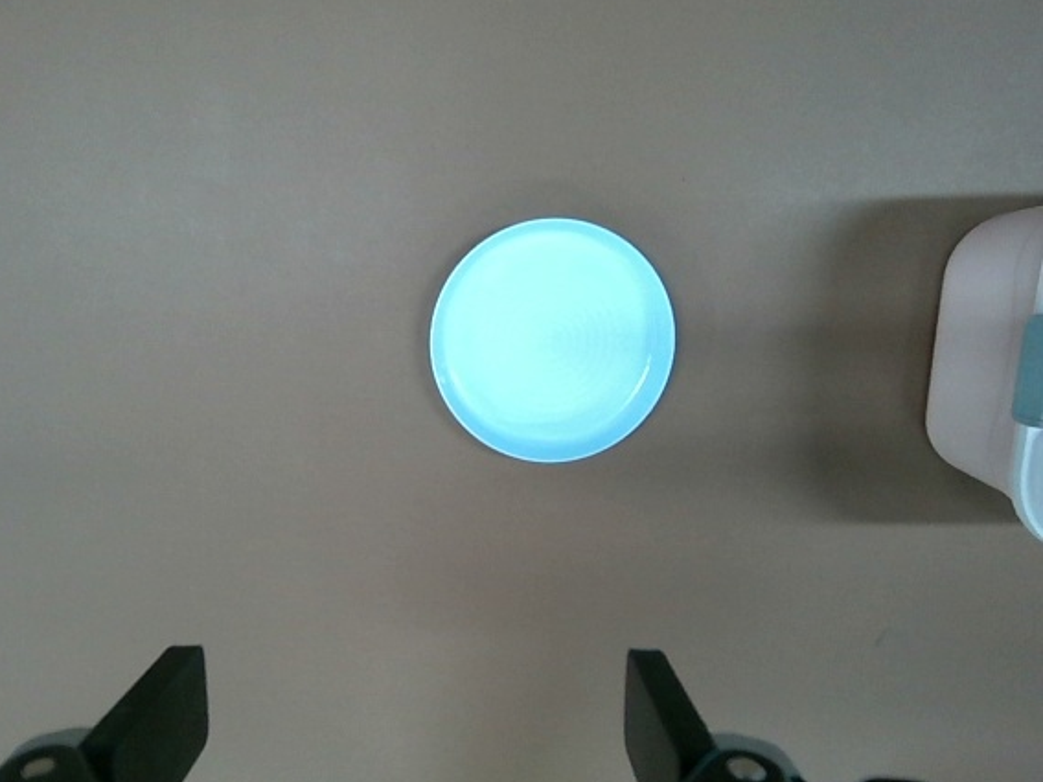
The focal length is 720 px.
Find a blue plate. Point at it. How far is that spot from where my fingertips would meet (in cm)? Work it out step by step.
Where the fingertips would meet: pixel (415, 689), depth ≈ 16.4 cm
Blue plate: pixel (554, 321), depth ≈ 55.4 cm
Forward = object depth - fingertip depth = 55.4 - 16.4 = 39.0 cm
Right of the fingertips ≈ 8.3 cm
Down from the fingertips ≈ -13.9 cm
Total distance = sqrt(forward^2 + right^2 + down^2) = sqrt(39.0^2 + 8.3^2 + (-13.9)^2) = 42.2 cm
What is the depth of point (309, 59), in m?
0.524
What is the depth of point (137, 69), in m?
0.528
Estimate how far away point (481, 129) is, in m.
0.531
